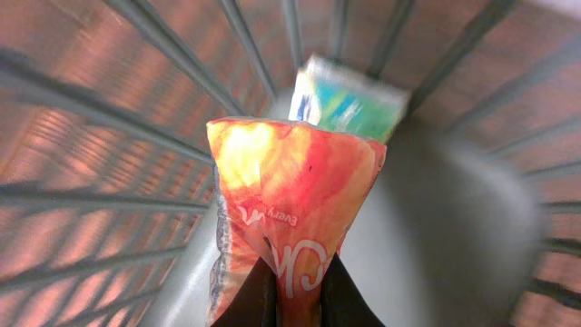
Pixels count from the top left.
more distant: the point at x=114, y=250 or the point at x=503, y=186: the point at x=503, y=186
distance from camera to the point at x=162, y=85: 12.6 centimeters
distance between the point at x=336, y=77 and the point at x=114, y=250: 16.6 centimeters
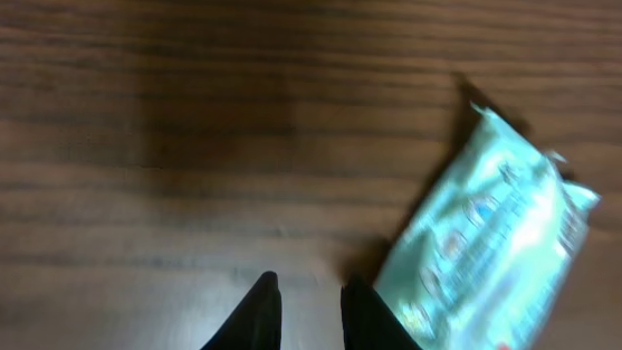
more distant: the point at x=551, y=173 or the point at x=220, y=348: the point at x=551, y=173
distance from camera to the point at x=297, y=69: 13.7 centimeters
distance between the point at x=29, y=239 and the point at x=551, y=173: 19.1 centimeters
